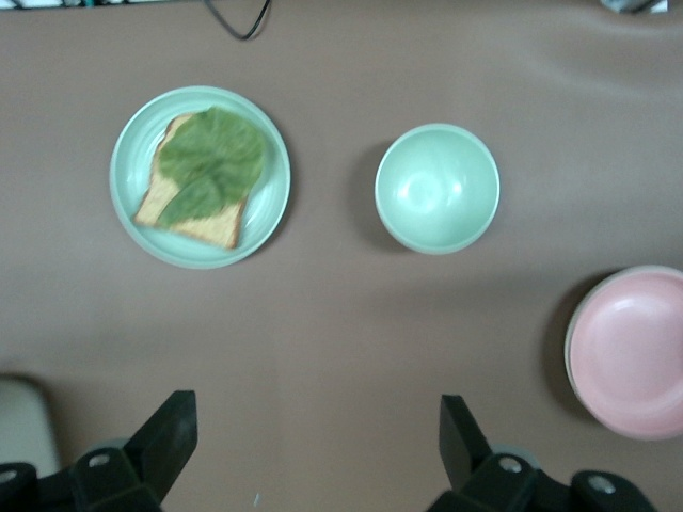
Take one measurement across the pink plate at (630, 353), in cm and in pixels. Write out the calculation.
Actual size ≈ 19.5 cm
Edges: (623, 270), (623, 435)
Size in the image = 435 - 270 = 165 px
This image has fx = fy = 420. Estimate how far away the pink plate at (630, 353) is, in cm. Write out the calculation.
Distance = focal length · actual size / size in the image = 420 · 19.5 / 165 = 49.6 cm
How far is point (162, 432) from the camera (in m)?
0.125
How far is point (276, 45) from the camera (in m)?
0.473
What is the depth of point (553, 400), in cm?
51.8
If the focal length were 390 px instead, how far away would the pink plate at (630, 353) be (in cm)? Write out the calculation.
Distance = focal length · actual size / size in the image = 390 · 19.5 / 165 = 46.1 cm
